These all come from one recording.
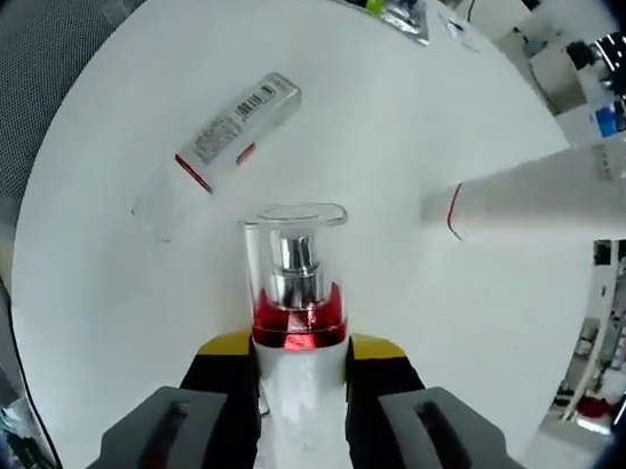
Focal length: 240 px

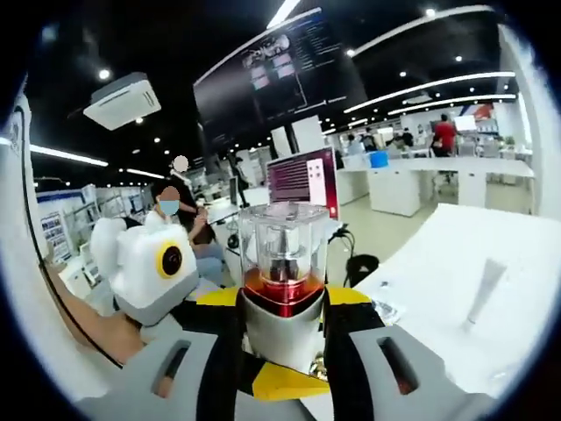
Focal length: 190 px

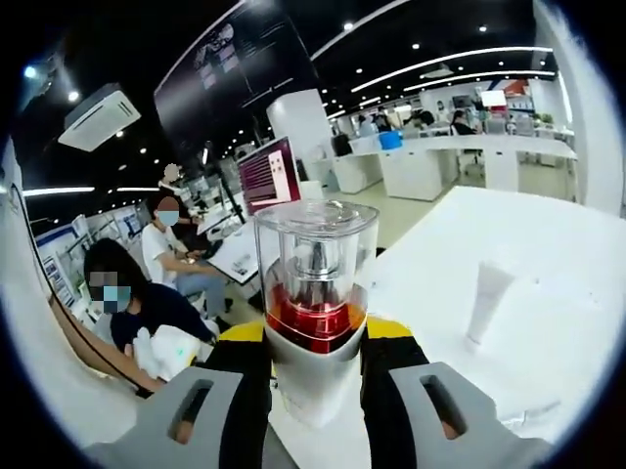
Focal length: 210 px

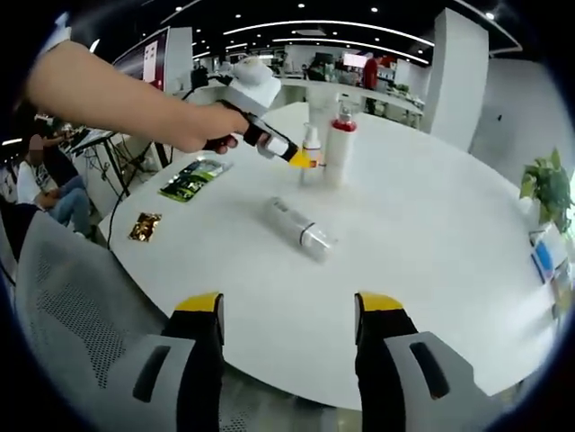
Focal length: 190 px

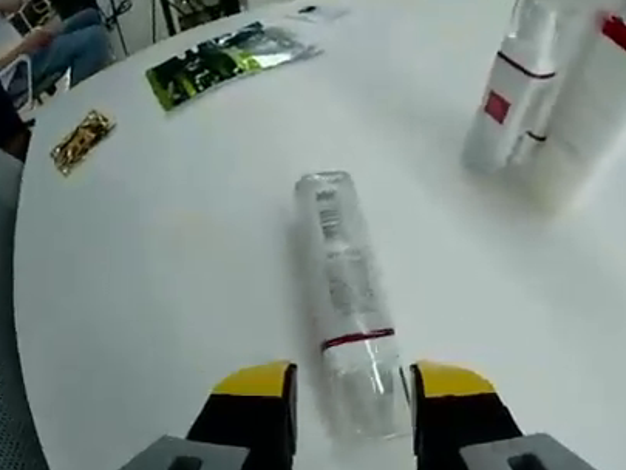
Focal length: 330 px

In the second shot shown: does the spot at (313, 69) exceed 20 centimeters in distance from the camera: Yes.
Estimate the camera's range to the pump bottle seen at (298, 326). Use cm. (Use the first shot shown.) 8.7
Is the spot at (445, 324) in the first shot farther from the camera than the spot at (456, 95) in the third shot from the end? No.
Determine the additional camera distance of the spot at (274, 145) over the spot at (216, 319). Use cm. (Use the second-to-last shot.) 17.2
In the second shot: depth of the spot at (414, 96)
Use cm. 391.8
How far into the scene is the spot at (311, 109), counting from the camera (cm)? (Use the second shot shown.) 46.1
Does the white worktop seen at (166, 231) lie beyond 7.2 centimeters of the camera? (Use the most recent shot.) Yes.
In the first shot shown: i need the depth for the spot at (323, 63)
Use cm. 16.6
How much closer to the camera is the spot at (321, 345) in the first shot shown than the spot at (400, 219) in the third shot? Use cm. 233.6
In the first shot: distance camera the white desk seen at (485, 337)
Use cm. 19.8
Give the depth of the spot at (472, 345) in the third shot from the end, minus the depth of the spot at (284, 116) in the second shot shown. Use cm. -25.0
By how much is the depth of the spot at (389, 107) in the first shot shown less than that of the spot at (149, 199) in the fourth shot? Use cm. 15.4
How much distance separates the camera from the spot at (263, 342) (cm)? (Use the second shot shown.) 8.8
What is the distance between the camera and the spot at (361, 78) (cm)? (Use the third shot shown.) 416.8
